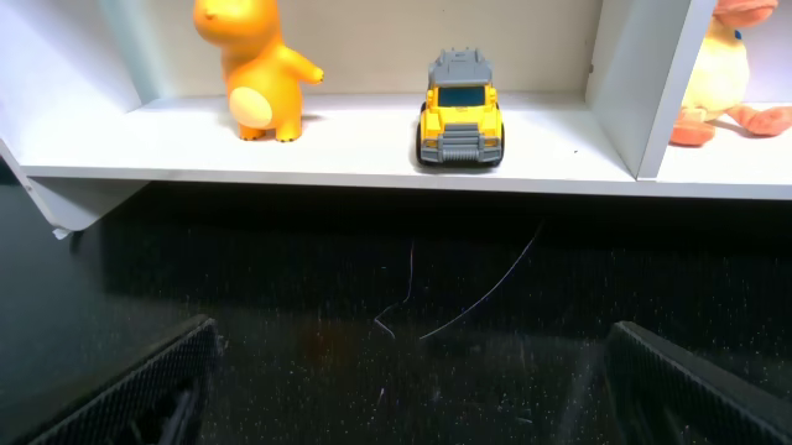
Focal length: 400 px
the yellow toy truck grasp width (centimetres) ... 5.3
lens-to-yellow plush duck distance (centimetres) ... 29.7
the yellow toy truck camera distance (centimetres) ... 26.9
